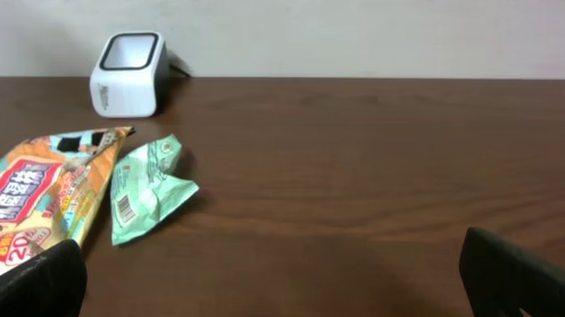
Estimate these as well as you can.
is the barcode left of the jaws
Reply YES or NO.
YES
is the green packet left of the jaws
Reply YES or NO.
YES
how much further does the gripper need to advance to be level with the green packet
19.2 centimetres
